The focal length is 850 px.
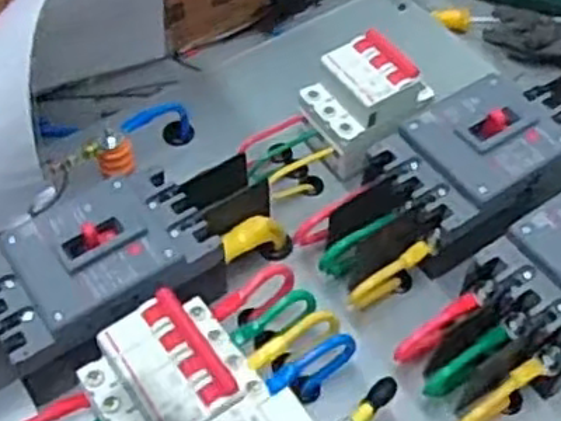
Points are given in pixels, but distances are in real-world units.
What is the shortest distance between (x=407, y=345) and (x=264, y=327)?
0.269ft

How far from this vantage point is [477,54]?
68.4cm

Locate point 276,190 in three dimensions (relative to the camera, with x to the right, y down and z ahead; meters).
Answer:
(-0.003, -0.014, 0.580)

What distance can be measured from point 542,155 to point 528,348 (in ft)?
0.391

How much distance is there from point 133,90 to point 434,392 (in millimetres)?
333

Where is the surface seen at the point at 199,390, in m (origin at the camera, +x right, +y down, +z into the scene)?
(-0.039, 0.087, 0.419)

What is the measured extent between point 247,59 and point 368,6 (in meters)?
0.119

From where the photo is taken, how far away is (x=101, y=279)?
0.461 m

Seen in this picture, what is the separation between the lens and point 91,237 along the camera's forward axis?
46.5 cm

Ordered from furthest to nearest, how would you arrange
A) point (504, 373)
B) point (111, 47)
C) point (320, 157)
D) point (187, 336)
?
point (111, 47) > point (320, 157) > point (504, 373) > point (187, 336)

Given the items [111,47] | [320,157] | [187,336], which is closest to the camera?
[187,336]

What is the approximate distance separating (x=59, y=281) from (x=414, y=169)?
22.1 cm

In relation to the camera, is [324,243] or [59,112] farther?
[59,112]

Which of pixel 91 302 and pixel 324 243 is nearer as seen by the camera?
pixel 91 302

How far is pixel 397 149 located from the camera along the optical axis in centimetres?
53.2

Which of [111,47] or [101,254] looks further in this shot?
[111,47]

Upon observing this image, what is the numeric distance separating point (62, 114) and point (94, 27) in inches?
2.82

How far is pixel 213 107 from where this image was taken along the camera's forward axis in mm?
651

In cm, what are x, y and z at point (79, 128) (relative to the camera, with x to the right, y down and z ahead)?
(-15.2, -6.2, 63.4)

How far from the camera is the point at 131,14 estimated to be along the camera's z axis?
0.641m

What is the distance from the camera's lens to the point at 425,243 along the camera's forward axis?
1.695ft

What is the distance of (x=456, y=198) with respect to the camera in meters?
0.511

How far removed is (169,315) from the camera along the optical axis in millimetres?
440
